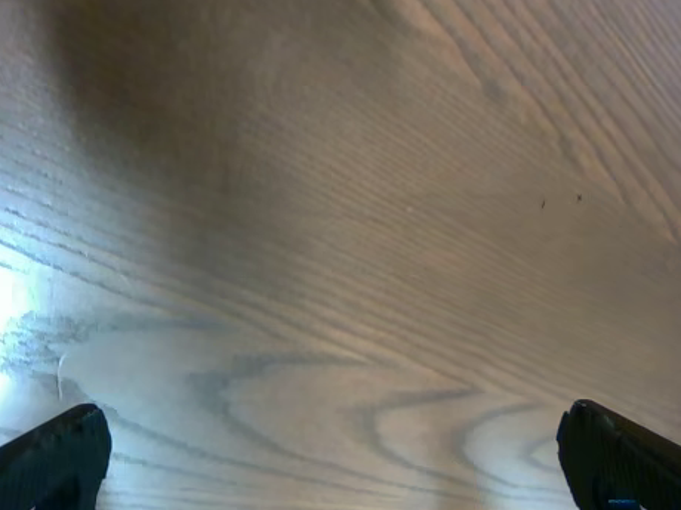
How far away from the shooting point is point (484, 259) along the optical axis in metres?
0.33

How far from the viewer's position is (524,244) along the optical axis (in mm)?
348

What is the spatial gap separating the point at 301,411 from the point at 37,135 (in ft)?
0.67

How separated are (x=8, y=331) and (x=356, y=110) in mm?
197

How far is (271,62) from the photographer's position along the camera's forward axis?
0.754 feet

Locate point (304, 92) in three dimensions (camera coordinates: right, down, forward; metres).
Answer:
(-0.018, -0.082, 0.241)

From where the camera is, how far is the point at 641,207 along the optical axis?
402 millimetres

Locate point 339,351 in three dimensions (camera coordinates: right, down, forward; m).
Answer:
(-0.001, 0.059, 0.296)

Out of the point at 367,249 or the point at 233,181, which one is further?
the point at 367,249

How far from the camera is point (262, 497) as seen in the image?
0.985 feet

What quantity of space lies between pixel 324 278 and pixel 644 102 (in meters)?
0.29

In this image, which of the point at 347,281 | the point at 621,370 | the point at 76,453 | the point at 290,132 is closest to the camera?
the point at 76,453

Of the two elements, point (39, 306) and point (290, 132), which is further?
point (290, 132)

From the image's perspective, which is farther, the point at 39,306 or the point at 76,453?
the point at 39,306

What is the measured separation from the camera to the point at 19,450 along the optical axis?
7.0 centimetres

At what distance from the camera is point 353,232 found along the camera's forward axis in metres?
0.28

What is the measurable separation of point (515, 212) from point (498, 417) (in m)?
0.17

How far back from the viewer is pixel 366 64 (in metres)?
0.25

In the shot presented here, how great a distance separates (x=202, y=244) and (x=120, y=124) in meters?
0.07

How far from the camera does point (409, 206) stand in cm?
29.0

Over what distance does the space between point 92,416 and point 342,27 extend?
0.708 ft

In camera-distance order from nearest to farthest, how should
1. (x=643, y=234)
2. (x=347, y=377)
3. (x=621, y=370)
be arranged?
(x=347, y=377) < (x=643, y=234) < (x=621, y=370)

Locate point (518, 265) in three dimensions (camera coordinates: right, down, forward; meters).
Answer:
(0.129, 0.008, 0.350)
